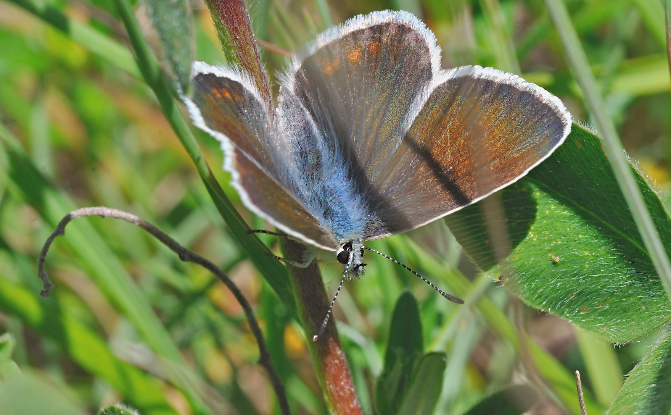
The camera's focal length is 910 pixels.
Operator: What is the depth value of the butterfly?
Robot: 2.4 inches
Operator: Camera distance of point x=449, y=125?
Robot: 2.3 inches
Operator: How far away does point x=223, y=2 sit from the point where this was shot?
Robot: 1.9 inches
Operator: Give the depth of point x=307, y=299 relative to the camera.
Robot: 2.1 inches
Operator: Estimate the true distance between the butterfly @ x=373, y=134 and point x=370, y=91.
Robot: 0.1 inches
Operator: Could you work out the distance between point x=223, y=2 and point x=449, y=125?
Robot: 0.7 inches
